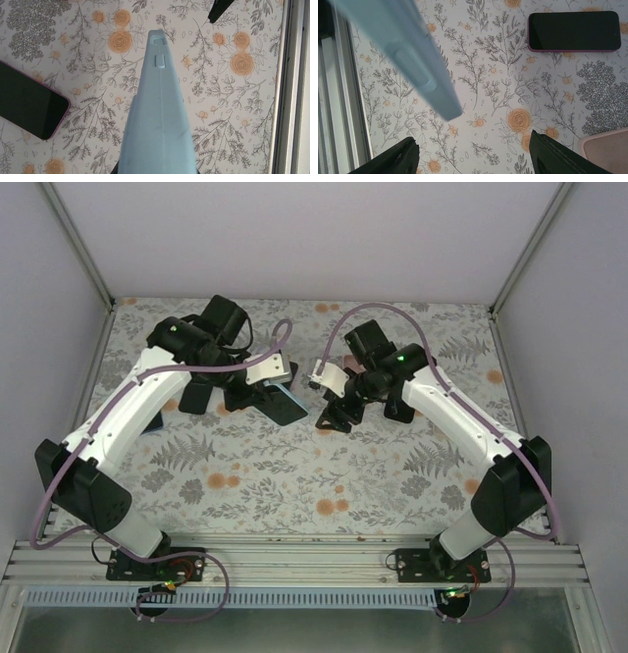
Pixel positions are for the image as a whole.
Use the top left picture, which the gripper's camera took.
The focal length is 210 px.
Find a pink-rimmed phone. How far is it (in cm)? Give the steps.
Pixel: (18, 98)
Edge pixels: (7, 119), (30, 77)
Span in pixels = √((30 − 7)² + (119 − 77)²) = 48 px
Physical span ≈ 7.0 cm
Depth = focal length × physical span ÷ span in pixels = 210 × 7.0 ÷ 48 = 30.6 cm
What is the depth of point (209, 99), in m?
0.333
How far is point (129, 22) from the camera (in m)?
0.346
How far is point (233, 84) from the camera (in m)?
0.338
